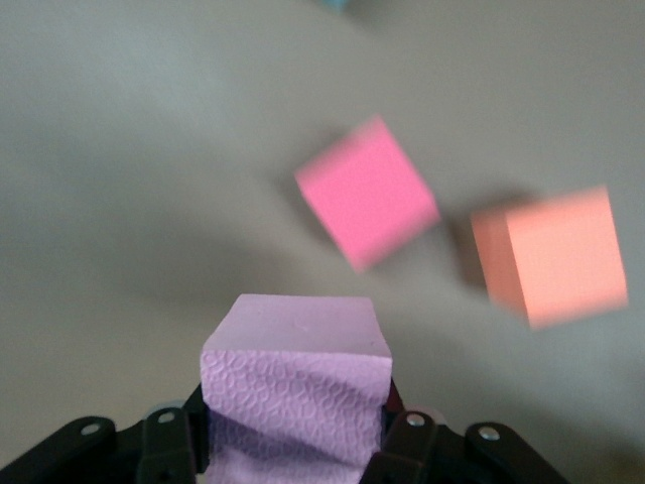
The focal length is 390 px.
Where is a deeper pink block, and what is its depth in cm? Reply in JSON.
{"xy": [368, 192], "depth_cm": 22.4}
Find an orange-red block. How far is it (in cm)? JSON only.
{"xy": [555, 257], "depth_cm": 21.8}
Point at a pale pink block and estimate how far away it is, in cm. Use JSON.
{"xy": [296, 369], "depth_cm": 11.7}
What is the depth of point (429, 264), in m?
0.29
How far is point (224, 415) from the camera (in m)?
0.12
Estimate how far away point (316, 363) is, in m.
0.12
